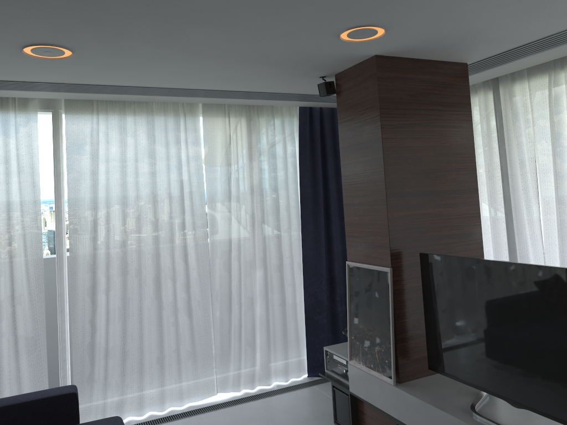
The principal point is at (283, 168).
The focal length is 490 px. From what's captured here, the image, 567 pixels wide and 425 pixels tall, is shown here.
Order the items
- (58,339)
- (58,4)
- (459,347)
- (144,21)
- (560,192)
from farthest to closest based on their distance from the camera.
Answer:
(58,339) > (560,192) > (459,347) > (144,21) > (58,4)

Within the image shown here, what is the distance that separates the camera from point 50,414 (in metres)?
3.12

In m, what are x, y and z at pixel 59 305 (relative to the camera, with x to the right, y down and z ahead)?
(-1.76, 1.07, 3.85)

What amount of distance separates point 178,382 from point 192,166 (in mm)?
1800

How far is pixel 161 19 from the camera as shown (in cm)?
231

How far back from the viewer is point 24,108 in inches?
149

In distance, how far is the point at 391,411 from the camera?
2973mm

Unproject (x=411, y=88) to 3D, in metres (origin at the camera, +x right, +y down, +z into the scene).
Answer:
(0.84, -0.53, 3.22)

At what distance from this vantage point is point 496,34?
284 centimetres

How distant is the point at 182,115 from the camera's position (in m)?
4.26

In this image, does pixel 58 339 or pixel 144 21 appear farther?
pixel 58 339

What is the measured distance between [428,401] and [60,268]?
9.37ft

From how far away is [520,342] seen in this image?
2376 millimetres

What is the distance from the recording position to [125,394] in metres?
3.87

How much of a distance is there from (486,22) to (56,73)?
2.59 meters

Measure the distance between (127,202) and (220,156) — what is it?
914mm

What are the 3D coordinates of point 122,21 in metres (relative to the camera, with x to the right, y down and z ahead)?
(-0.76, -0.70, 2.31)

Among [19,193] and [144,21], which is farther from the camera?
[19,193]

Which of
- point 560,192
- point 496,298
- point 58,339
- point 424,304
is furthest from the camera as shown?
point 58,339

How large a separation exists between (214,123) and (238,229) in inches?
38.7

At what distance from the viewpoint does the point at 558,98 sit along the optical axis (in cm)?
359

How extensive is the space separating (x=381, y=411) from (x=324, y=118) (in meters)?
2.70

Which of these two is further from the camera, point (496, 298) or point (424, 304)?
point (424, 304)
